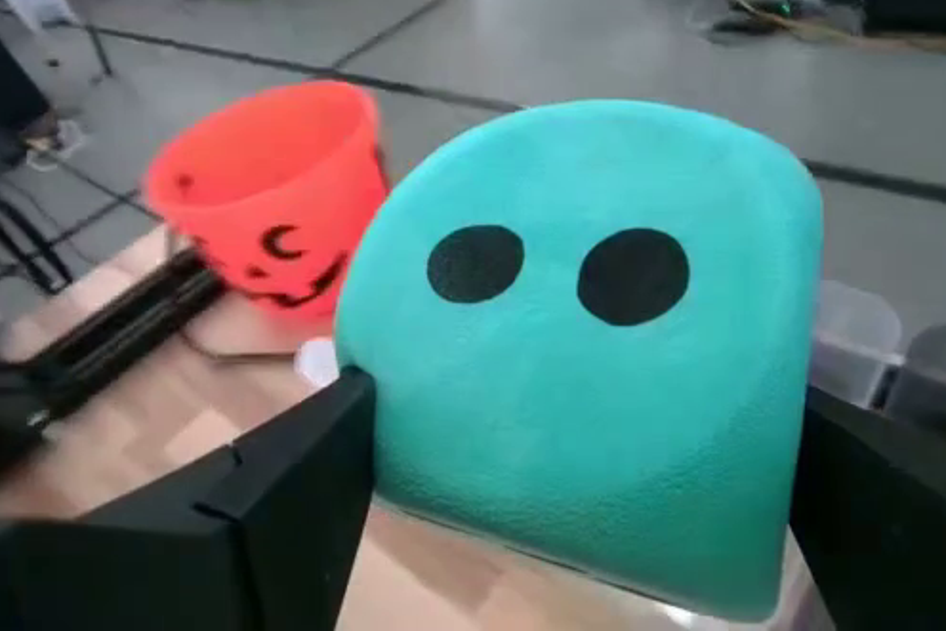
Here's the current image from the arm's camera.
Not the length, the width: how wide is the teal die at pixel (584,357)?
2.9 inches
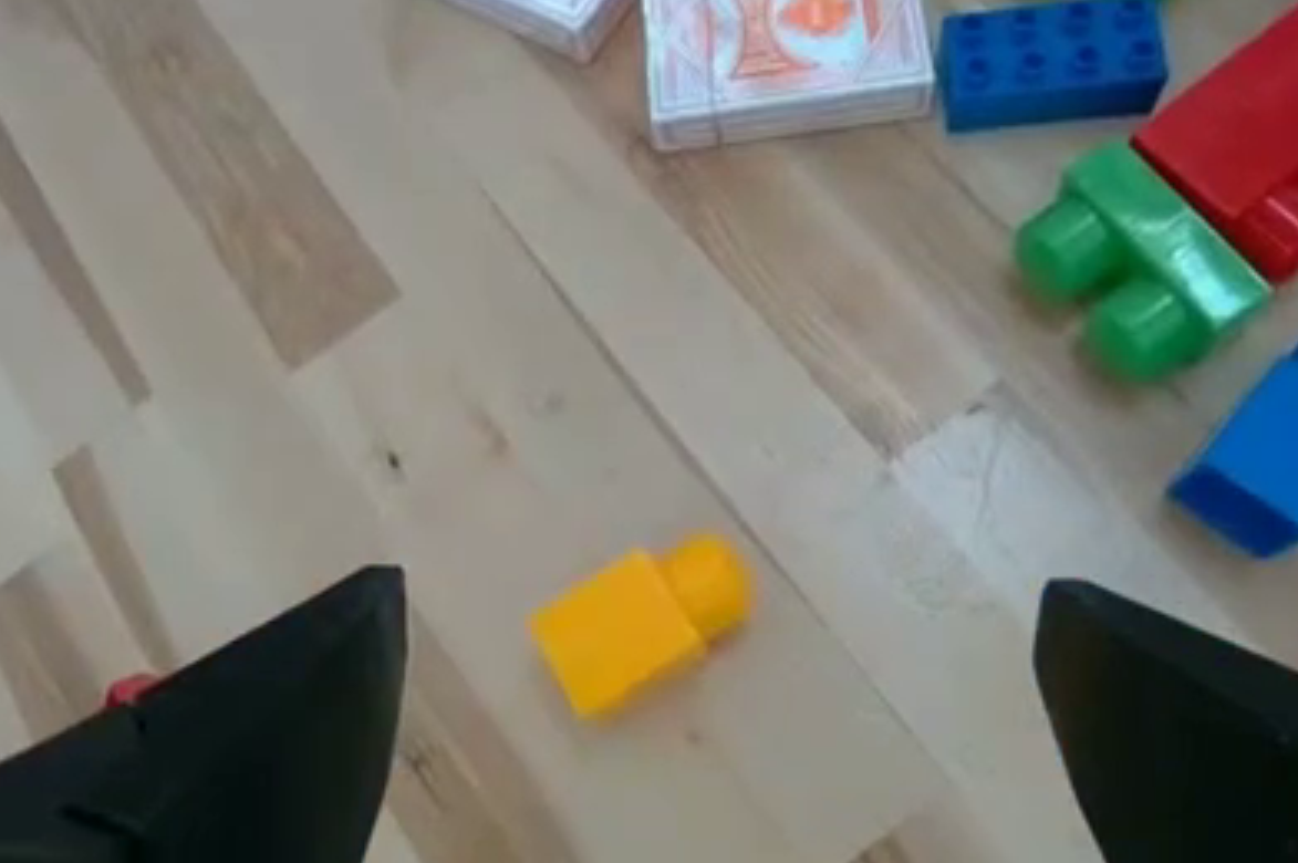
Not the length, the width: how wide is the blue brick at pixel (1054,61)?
1.4 inches
